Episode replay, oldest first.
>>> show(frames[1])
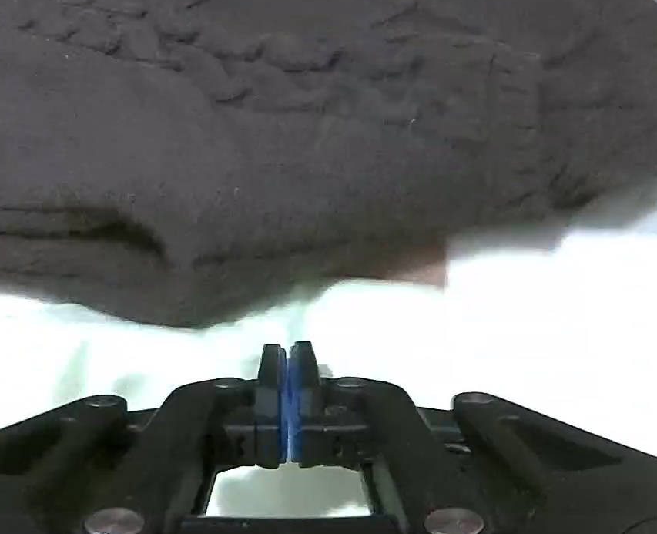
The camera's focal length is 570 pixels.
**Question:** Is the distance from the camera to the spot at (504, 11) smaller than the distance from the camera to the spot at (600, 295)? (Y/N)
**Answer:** N.

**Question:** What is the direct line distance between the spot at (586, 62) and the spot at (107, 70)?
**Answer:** 7.9 in.

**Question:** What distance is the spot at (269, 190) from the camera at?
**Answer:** 7.3 in.

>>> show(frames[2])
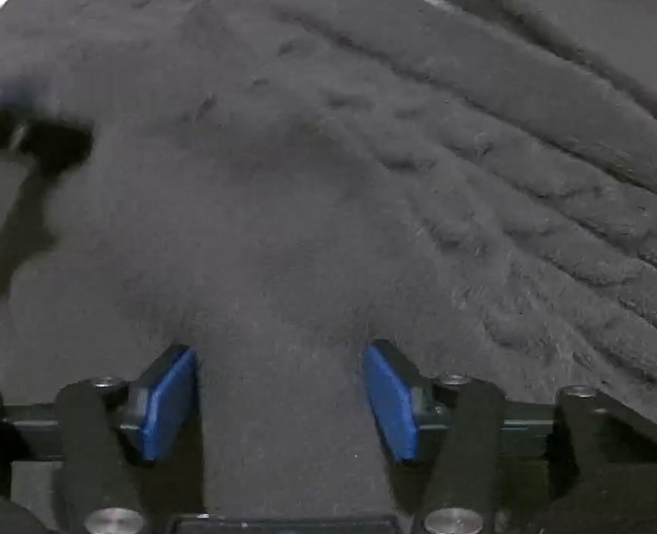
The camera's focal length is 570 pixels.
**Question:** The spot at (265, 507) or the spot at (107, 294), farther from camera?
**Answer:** The spot at (107, 294).

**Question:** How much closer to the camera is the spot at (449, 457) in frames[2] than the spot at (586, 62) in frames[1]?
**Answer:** 5.2 in.

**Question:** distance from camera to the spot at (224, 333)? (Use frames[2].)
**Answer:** 5.8 in.

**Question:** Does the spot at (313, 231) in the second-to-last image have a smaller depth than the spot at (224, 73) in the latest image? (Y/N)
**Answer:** Y.

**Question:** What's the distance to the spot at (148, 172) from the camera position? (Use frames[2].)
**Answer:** 7.3 in.

